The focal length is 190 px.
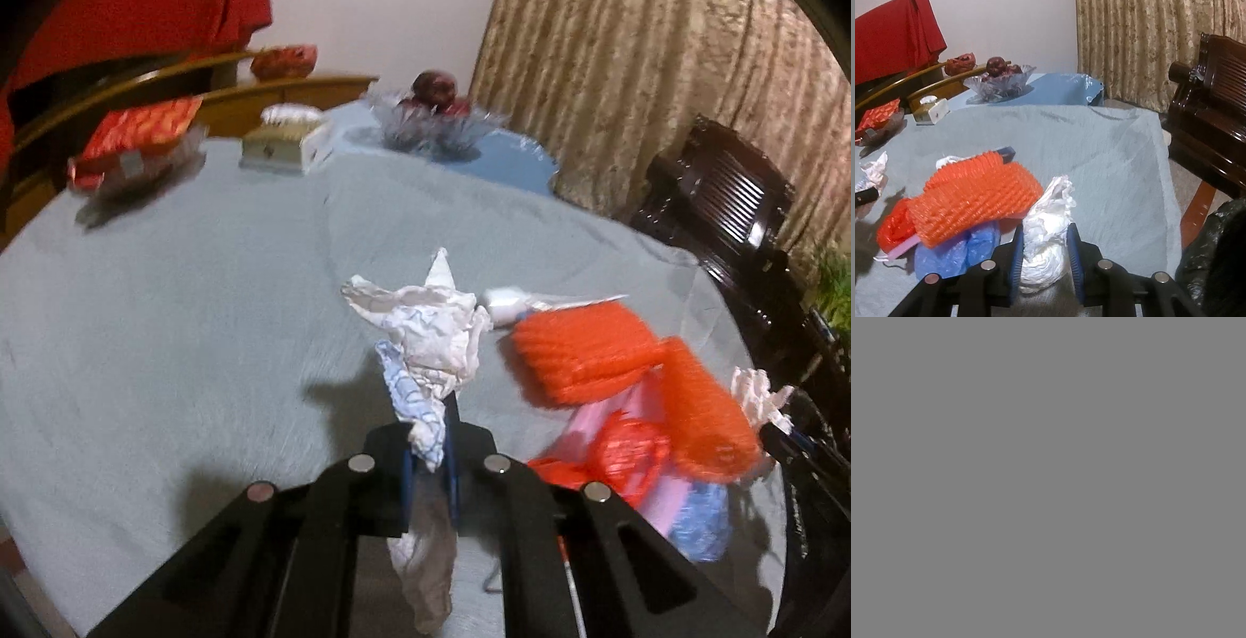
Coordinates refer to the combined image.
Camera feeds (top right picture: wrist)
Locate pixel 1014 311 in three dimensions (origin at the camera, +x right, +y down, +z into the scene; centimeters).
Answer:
(-2.9, 12.5, 11.7)

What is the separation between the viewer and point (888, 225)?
14.3 centimetres

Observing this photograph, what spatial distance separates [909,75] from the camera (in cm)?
90.4

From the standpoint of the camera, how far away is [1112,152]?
0.946ft

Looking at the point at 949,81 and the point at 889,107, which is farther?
the point at 949,81

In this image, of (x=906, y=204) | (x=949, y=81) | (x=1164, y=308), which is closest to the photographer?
(x=1164, y=308)

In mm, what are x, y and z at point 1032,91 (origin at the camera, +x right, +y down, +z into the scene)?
(-64, -246, 667)

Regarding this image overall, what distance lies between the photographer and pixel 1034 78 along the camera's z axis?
878 mm

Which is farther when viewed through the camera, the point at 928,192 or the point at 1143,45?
the point at 1143,45

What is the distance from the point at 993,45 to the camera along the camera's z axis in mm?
1585

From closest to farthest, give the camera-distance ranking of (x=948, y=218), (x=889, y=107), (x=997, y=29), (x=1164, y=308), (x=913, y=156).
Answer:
(x=1164, y=308) < (x=948, y=218) < (x=913, y=156) < (x=889, y=107) < (x=997, y=29)

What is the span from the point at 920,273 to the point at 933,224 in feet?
0.185

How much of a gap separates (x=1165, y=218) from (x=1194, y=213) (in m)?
0.865

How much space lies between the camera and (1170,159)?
3.624ft

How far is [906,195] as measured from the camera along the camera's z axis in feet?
0.832

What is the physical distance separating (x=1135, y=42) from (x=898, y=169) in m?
2.222

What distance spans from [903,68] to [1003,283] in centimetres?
148.2

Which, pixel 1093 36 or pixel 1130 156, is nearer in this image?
pixel 1130 156

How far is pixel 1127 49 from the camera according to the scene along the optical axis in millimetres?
1740

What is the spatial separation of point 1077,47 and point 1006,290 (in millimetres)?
2710

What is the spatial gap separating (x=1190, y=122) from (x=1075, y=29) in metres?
1.963

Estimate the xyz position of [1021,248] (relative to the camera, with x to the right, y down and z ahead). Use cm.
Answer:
(-1.7, 5.1, 10.0)

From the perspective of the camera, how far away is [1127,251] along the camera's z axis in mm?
152
